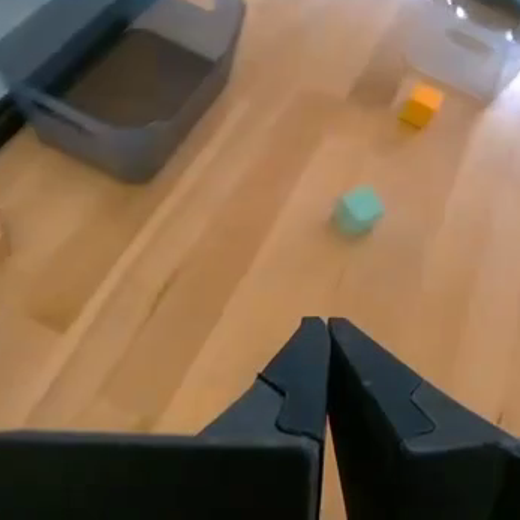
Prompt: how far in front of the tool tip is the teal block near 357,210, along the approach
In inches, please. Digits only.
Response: 12.6

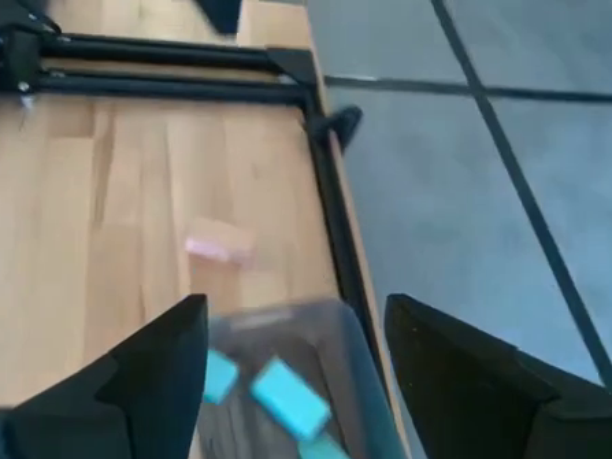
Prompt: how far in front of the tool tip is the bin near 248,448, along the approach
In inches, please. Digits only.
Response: 7.6

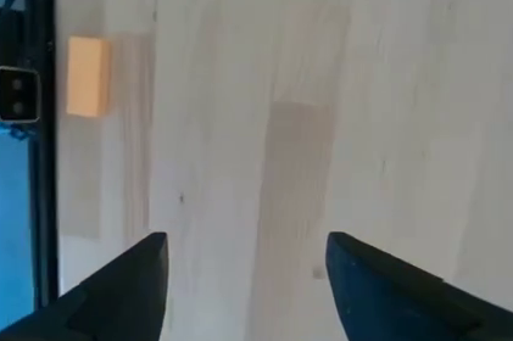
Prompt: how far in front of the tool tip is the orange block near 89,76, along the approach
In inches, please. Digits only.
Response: 9.5

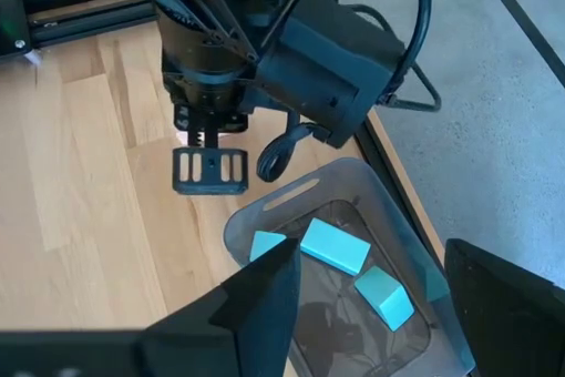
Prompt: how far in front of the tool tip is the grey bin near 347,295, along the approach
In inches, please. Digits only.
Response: 8.1

